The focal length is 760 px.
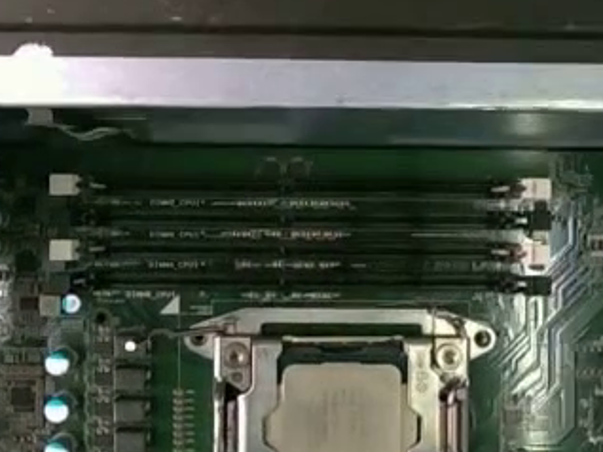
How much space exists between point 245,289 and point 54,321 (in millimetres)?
64

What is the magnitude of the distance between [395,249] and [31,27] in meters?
0.170

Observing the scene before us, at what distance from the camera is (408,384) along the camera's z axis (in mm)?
245

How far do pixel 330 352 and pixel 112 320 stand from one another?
2.84 inches

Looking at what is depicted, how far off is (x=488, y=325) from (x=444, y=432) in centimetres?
3.8

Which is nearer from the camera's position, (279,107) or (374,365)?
(279,107)

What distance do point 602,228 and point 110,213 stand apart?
0.536 feet

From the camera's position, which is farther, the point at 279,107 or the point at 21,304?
the point at 21,304

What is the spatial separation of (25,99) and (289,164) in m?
0.153

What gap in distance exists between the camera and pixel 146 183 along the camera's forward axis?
0.805ft

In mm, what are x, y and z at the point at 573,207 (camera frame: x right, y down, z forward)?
(91, -6, 256)

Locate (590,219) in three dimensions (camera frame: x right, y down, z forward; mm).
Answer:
(97, -2, 256)

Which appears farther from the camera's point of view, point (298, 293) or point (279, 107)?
point (298, 293)

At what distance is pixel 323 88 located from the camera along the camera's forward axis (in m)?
0.101

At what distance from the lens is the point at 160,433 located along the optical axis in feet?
0.813

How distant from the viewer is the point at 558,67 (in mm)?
102

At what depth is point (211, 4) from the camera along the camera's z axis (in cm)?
9.8

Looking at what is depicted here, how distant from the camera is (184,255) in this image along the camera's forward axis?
247 mm

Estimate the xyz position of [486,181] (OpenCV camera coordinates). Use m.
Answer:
(0.061, -0.015, 0.251)

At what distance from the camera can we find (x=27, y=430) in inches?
9.66

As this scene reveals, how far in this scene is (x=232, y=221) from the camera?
247mm
